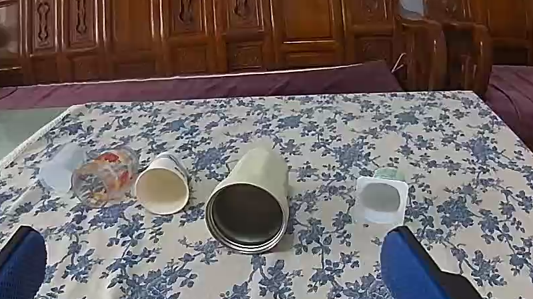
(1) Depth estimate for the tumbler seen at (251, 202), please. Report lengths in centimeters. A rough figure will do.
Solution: Estimated at 46 cm.
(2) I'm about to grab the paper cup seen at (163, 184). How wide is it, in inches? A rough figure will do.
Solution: That'd be about 3 in.
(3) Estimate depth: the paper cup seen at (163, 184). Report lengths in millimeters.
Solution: The depth is 543 mm.
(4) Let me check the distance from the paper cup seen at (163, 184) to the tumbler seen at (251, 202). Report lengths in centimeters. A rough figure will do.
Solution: It's about 14 cm.
